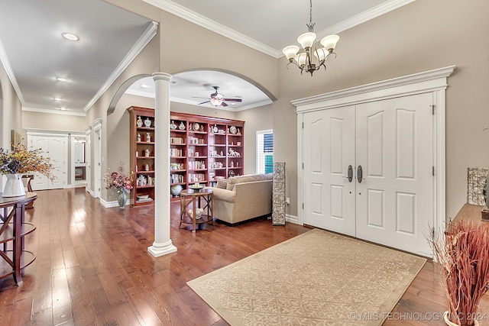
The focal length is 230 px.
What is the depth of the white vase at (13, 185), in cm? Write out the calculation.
Endpoints: (13, 173), (13, 197)
Physical size ≈ 25.9 cm
Size in the image = 197 - 173 = 24 px
Depth = focal length × physical size / size in the image = 230 × 25.9 / 24 = 248.2 cm
